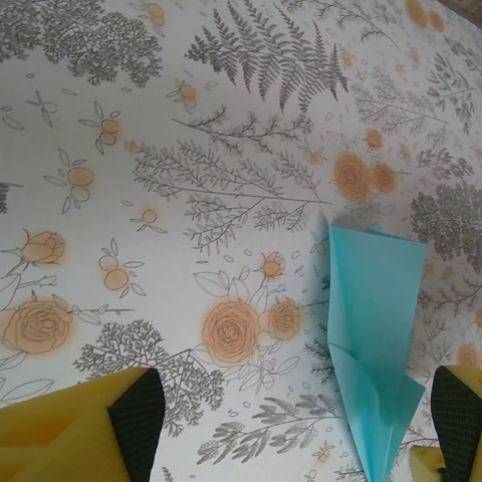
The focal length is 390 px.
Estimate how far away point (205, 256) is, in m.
0.253
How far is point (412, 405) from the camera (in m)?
0.293
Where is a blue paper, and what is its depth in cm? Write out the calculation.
Location: (377, 266)
Opposite edges: (330, 353), (407, 354)
Size in the image = √((407 - 330)² + (354 - 353)²) = 77 px
True size ≈ 5.7 cm
Distance = focal length · true size / size in the image = 390 · 5.7 / 77 = 28.9 cm
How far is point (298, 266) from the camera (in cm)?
29.3
